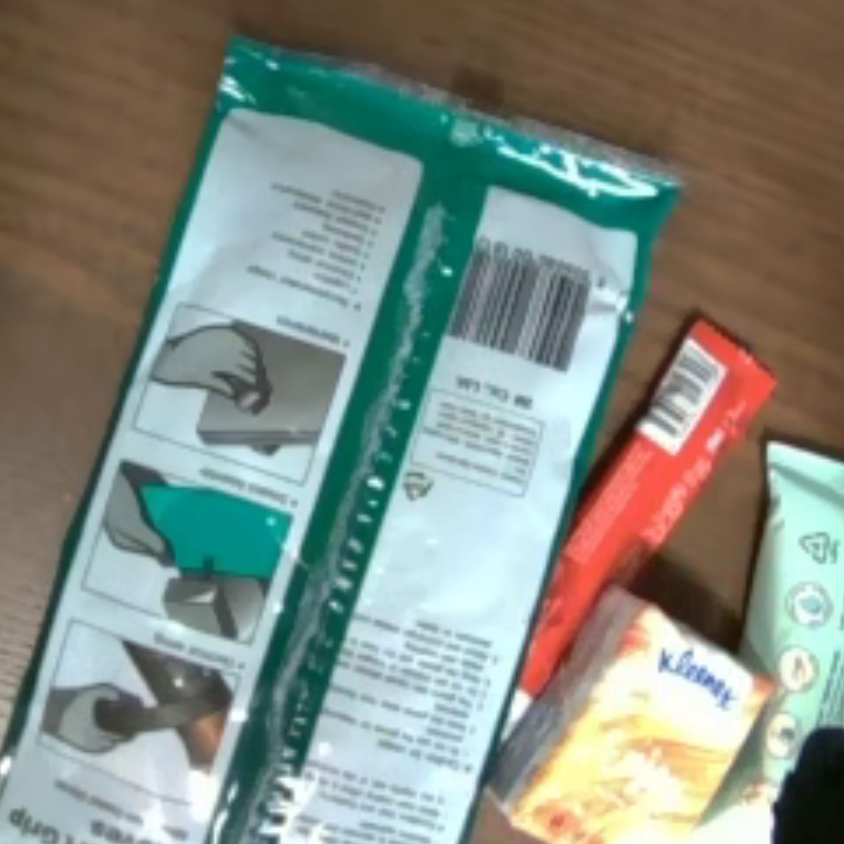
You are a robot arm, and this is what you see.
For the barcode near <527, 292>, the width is 4 cm.
